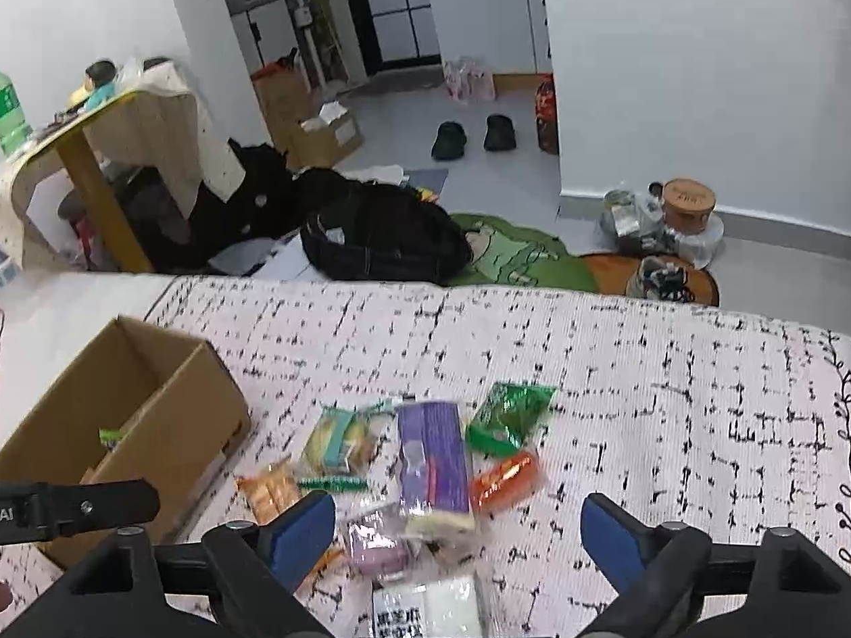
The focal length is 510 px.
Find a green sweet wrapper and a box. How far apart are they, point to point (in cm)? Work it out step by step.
Green sweet wrapper: at (511, 409), depth ≈ 32.8 cm
Box: at (113, 391), depth ≈ 41.0 cm
Difference in the image plane ≈ 37.0 cm
Depth difference = 41.0 - 32.8 = 8.2 cm
Distance = √(difference in the image plane² + depth difference²) = √(37.0² + 8.2²) = 37.9 cm
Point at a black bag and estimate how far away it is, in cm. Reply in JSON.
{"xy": [399, 236], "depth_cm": 112.9}
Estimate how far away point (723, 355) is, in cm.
34.9
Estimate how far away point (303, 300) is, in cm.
50.1
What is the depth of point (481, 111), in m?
2.015
